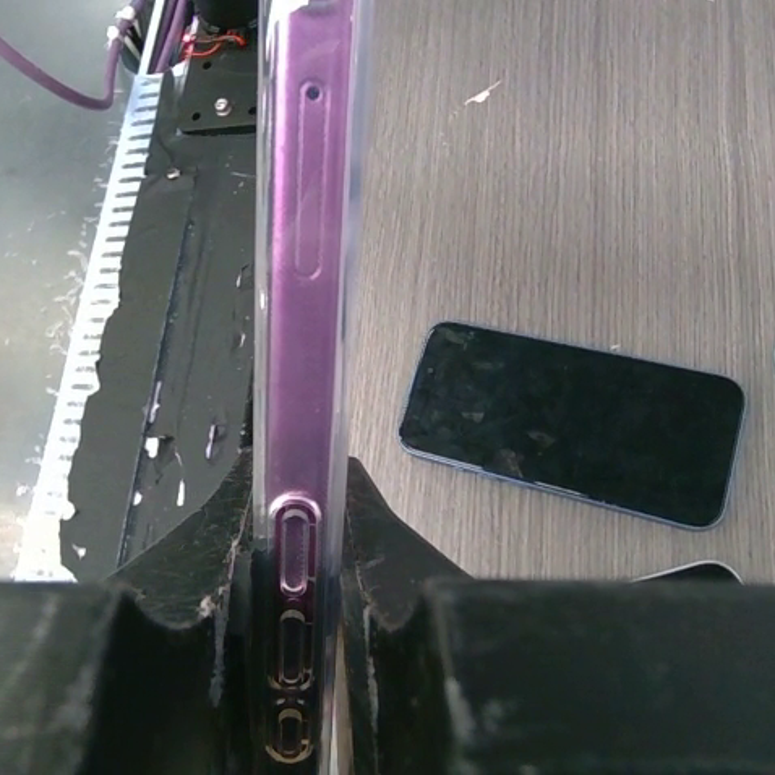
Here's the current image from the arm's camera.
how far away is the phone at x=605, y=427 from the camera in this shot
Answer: 31.8 cm
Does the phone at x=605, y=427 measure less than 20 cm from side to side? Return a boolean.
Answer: true
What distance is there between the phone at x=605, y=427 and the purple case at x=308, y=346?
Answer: 27.7 cm
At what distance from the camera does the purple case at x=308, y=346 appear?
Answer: 7.5 cm
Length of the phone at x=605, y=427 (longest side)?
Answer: 14.4 cm
